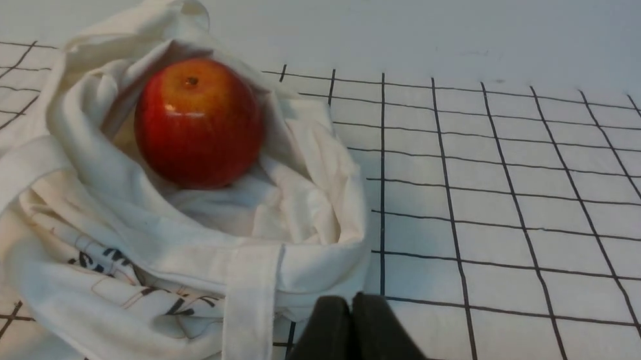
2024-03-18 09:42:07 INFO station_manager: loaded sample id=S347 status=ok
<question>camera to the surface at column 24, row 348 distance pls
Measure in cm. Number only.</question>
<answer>29</answer>
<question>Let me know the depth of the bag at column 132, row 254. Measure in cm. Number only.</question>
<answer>29</answer>
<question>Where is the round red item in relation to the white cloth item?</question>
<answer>The round red item is in the open white cloth bag.</answer>
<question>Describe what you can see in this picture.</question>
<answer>A white cloth bag with some dark printing sits on the left, holding a round red fruit that looks like an apple. The surface around it is white with black grid lines. Dark gripper fingertips show at the bottom edge.</answer>
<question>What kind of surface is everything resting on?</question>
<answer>A white surface with a black grid</answer>
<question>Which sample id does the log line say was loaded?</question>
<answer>S347</answer>
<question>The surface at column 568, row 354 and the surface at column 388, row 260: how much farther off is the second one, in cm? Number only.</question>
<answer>6</answer>
